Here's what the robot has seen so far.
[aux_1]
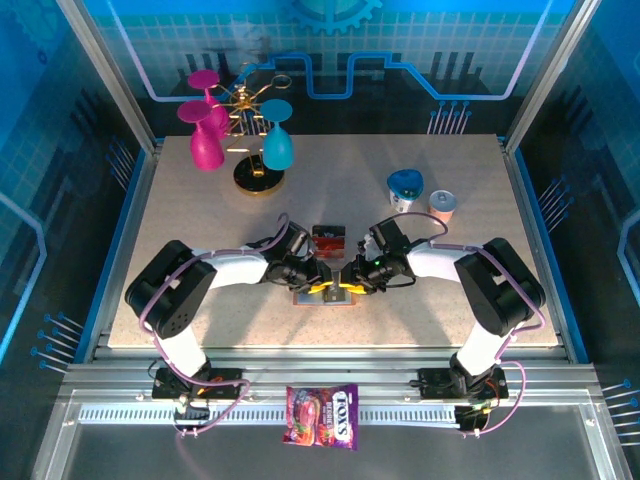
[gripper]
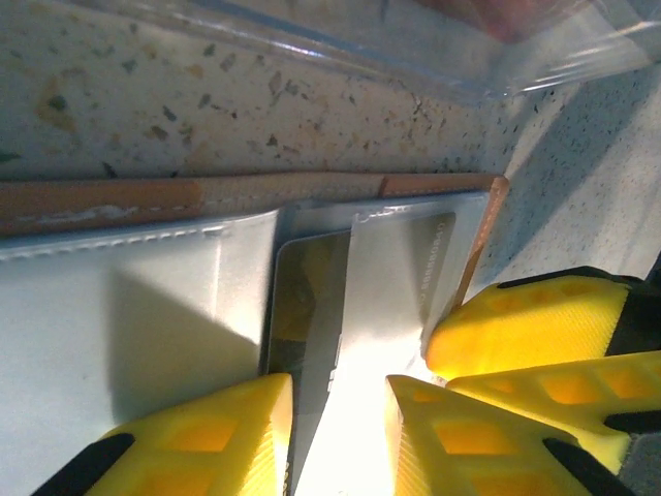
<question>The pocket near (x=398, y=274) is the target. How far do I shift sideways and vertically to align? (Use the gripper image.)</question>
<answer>16 mm to the right, 18 mm up</answer>
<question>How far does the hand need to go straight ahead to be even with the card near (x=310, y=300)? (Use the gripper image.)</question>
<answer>6 mm</answer>
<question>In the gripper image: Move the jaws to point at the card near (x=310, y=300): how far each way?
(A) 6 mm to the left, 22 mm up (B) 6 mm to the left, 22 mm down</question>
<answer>A</answer>
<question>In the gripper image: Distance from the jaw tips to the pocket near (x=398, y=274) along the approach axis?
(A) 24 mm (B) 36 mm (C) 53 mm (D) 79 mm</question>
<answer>A</answer>
